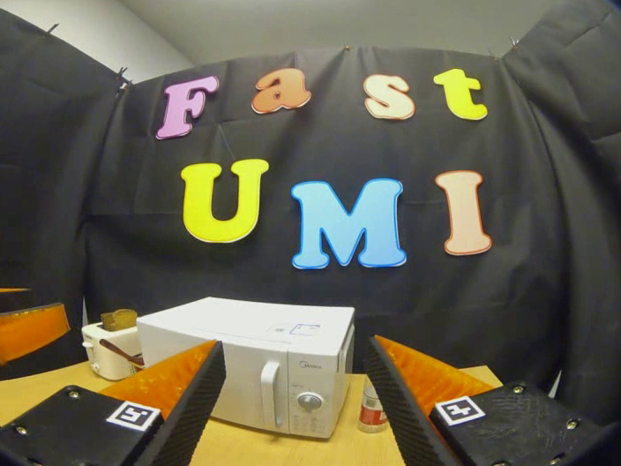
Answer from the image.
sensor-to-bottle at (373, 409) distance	401 mm
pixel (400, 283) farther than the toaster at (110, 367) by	315 mm
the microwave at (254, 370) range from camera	409 mm
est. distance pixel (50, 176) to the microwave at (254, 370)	1043 mm
